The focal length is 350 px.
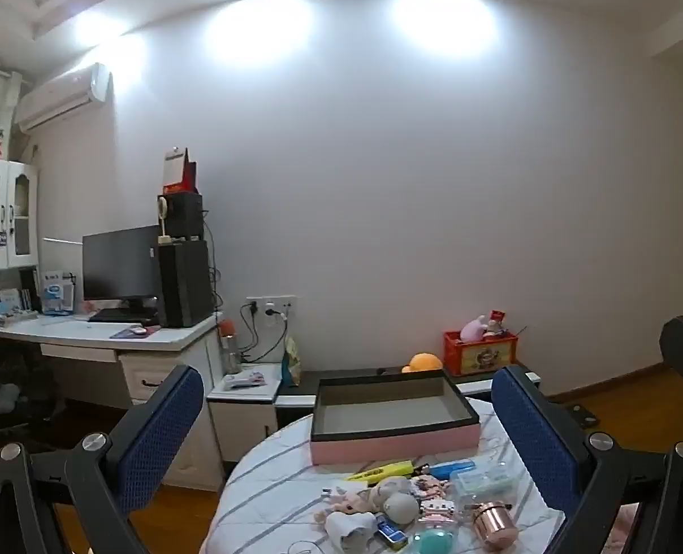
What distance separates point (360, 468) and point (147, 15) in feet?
8.117

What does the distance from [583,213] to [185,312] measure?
6.957 ft

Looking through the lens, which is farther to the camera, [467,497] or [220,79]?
[220,79]

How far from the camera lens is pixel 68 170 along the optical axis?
1639 millimetres

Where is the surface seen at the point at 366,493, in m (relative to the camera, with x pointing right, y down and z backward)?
(0.030, 0.263, -0.363)

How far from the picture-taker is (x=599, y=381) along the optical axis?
67.79 inches

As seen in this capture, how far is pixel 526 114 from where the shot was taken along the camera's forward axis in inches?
61.94

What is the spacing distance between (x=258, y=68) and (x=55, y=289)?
183.0 centimetres

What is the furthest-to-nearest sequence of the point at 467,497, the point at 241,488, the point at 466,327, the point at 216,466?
1. the point at 466,327
2. the point at 216,466
3. the point at 241,488
4. the point at 467,497

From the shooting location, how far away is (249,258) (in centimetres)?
166.6

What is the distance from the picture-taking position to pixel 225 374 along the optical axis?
1.569 m

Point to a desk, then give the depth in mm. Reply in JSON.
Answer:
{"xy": [86, 332], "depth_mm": 1257}

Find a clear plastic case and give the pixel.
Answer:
[483, 482]

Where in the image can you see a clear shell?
(432, 550)

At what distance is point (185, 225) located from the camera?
4.560 ft

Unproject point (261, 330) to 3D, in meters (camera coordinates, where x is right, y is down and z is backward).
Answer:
(-0.394, 0.263, -1.679)

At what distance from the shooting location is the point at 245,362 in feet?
5.571

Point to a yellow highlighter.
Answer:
[381, 472]

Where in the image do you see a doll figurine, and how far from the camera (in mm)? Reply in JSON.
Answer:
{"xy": [398, 502], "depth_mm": 362}

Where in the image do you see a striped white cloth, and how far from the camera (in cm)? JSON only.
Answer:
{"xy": [262, 516], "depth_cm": 37.5}

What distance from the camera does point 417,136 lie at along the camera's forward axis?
5.248 ft

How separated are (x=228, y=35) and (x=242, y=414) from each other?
1.960 m

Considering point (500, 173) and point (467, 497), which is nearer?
point (467, 497)
